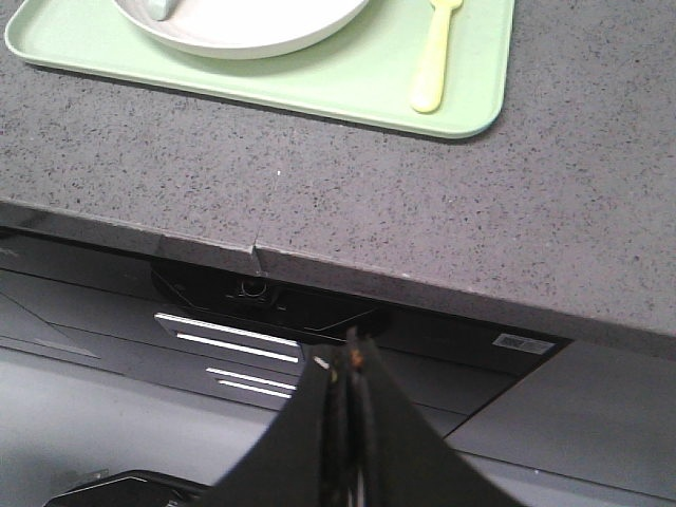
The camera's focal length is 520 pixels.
depth of point (51,217):
14 inches
depth of point (431,69):
15 inches
point (171,235) camera distance:
13 inches
more remote of point (249,78) and point (219,246):
Point (249,78)
shallower of point (151,98) and point (243,331):
Point (151,98)
